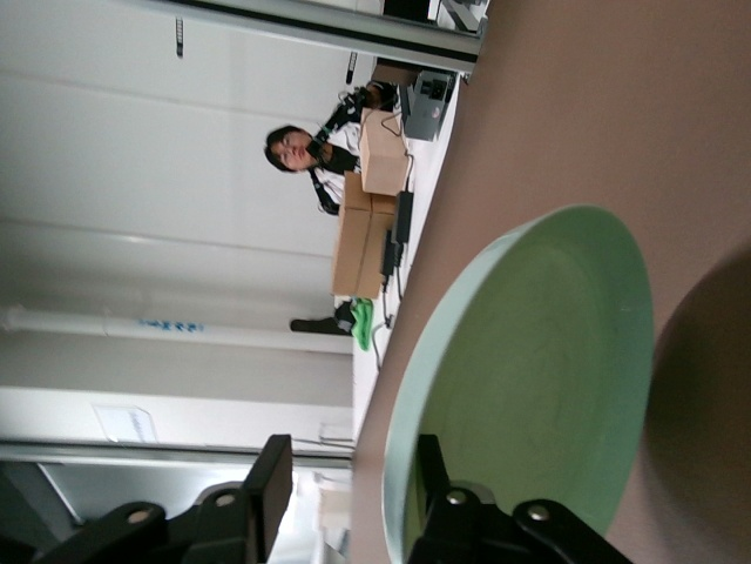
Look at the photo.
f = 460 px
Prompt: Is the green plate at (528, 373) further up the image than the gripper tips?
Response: yes

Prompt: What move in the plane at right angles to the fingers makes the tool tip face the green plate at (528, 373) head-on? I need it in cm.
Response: right by 7.6 cm, then up by 2.1 cm

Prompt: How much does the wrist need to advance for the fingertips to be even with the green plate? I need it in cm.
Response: ~3.8 cm

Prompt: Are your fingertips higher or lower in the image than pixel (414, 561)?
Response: higher

